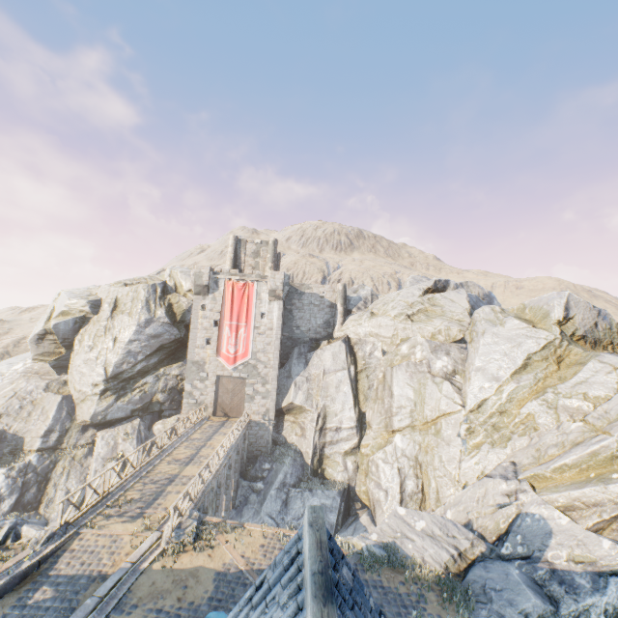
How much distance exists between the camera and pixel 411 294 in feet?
109

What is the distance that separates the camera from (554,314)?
816 inches

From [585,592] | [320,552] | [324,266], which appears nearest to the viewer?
[320,552]

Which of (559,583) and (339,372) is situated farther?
(339,372)

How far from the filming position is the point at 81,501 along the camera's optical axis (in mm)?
26438

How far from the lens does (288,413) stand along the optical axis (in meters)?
30.7

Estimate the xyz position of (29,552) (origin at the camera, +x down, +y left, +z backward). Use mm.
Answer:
(8402, 9634, -10648)

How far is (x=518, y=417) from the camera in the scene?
1828 cm

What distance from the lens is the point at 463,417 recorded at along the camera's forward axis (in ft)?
65.6

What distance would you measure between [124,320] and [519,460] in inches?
1356

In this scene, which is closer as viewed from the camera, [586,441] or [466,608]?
[466,608]

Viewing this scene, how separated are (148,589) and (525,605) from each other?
450 inches

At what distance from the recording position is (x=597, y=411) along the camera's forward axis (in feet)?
49.3

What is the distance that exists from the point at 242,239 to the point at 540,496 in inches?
1345

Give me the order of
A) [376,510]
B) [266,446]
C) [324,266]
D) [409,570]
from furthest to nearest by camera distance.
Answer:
1. [324,266]
2. [266,446]
3. [376,510]
4. [409,570]

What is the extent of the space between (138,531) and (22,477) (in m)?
22.3

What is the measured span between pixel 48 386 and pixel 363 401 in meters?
32.0

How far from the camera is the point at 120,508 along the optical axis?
535 inches

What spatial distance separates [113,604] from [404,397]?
20153mm

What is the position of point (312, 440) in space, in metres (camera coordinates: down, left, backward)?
(11.83, -0.30, -27.73)

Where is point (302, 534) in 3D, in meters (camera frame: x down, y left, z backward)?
(2.05, 0.06, -2.80)

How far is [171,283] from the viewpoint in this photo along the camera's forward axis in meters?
35.3
